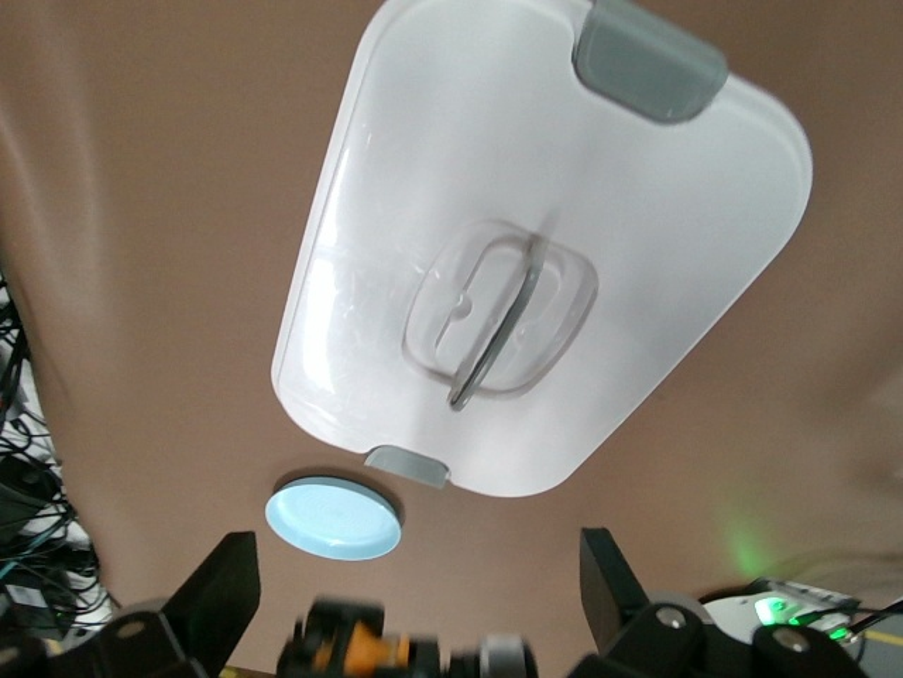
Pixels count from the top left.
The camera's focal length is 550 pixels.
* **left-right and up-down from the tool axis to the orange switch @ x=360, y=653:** Left by 1.4 cm; down by 1.8 cm
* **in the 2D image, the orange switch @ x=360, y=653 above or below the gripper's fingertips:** Below
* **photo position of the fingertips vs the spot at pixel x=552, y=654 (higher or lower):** Higher
